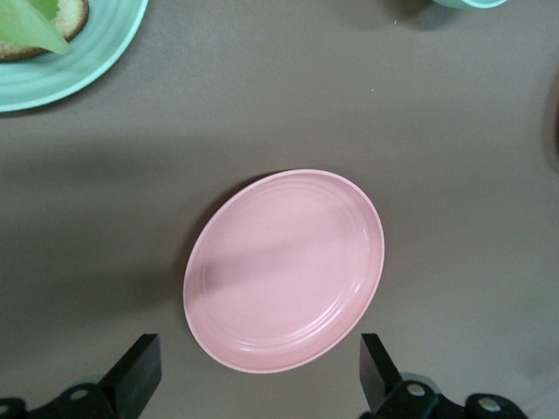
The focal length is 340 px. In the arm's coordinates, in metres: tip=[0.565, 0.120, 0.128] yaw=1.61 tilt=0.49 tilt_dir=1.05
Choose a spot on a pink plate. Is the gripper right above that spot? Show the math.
Pink plate: at (284, 271)
Spot straight below the gripper: (206, 248)
Gap right in the image: about 0.074 m
Gap up in the image: about -0.047 m
Image right, in the arm's axes = (cos(yaw), sin(yaw)) = (cos(1.61), sin(1.61)) = (-0.039, 0.999)
Image up, in the arm's axes = (-sin(yaw), cos(yaw)) = (-0.999, -0.039)
Move = gap right * image right + gap up * image up = 0.074 * (-0.039, 0.999) + (-0.047) * (-0.999, -0.039) = (0.044, 0.076) m
New position = tip + move = (0.565, 0.120) + (0.044, 0.076) = (0.609, 0.196) m
Length of the move = sqrt(0.044^2 + 0.076^2) = 0.088 m
Lined up (within 0.02 m)? 0.088 >= 0.02, so no
